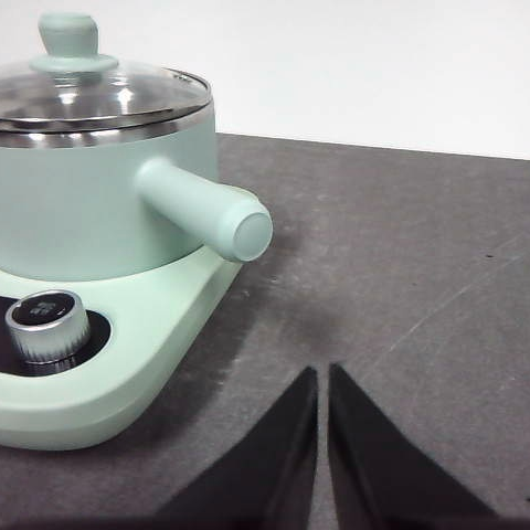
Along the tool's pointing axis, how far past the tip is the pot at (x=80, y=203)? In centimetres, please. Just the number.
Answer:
15.7
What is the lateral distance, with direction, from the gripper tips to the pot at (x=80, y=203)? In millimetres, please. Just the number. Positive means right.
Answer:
-129
